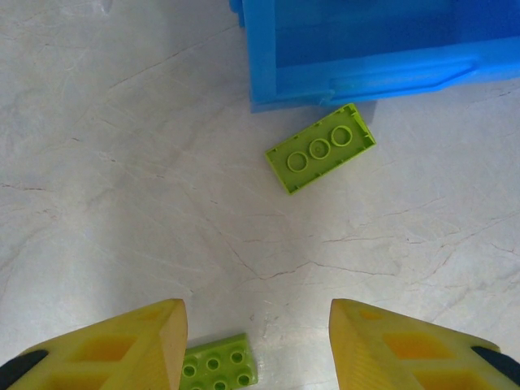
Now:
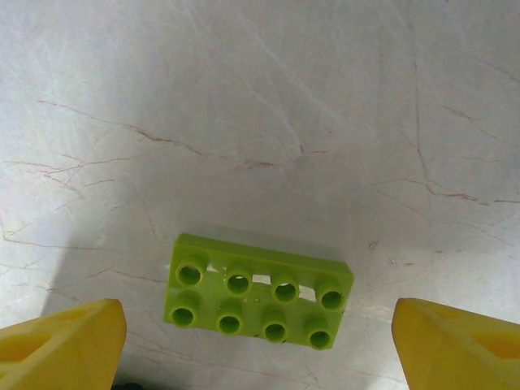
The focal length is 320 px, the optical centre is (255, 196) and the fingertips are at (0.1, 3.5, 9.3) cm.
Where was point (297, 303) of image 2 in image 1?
[226, 366]
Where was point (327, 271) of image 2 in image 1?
[234, 342]
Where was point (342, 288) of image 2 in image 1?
[243, 348]
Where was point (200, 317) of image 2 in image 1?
out of view
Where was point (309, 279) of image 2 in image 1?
[226, 351]
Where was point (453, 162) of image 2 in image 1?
[264, 261]
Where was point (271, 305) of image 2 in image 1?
[213, 373]
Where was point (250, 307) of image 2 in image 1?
[203, 379]
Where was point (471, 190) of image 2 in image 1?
[282, 269]
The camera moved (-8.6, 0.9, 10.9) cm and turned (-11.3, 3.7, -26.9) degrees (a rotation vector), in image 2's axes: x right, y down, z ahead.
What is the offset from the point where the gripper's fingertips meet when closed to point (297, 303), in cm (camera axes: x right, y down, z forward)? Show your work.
In image 1: (226, 366)
Lens distortion: small
With the camera's turn undone = (226, 366) rotated by (11.3, -3.7, 26.9) degrees = (153, 262)
Parallax in x = 153 - 297 = -144 px
Pixels from centre = 153 - 255 = -102 px
Depth = (focal length · move right - pixels from centre · move ahead) / parallax = (320 · (-8.6) - (-102) · 10.9) / (-144) = (-2752 - (-1111.8)) / (-144) = -1640.2 / (-144) = 11.4 cm
Right of the camera = (x - centre x) · depth / focal length = (297 - 255) · 11.4 / 320 = 1.5 cm
Down from the camera = (y - centre y) · depth / focal length = (303 - 196) · 11.4 / 320 = 3.8 cm
Offset = (right, down, depth) - fingertips = (1.5, 3.8, 11.4) - (0.1, 3.5, 9.3) = (1.4, 0.3, 2.1) cm
Between the fingers? no
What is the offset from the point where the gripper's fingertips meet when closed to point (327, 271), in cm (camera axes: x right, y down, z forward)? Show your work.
In image 1: (234, 342)
Lens distortion: small
With the camera's turn undone = (234, 342) rotated by (11.3, -3.7, 26.9) degrees = (169, 246)
Parallax in x = 169 - 327 = -158 px
Pixels from centre = 169 - 255 = -86 px
Depth = (focal length · move right - pixels from centre · move ahead) / parallax = (320 · (-8.6) - (-86) · 10.9) / (-158) = (-2752 - (-937.4)) / (-158) = -1814.6 / (-158) = 11.5 cm
Right of the camera = (x - centre x) · depth / focal length = (327 - 255) · 11.5 / 320 = 2.6 cm
Down from the camera = (y - centre y) · depth / focal length = (271 - 196) · 11.5 / 320 = 2.7 cm
Offset = (right, down, depth) - fingertips = (2.6, 2.7, 11.5) - (0.1, 3.5, 9.3) = (2.5, -0.8, 2.2) cm
Between the fingers? no
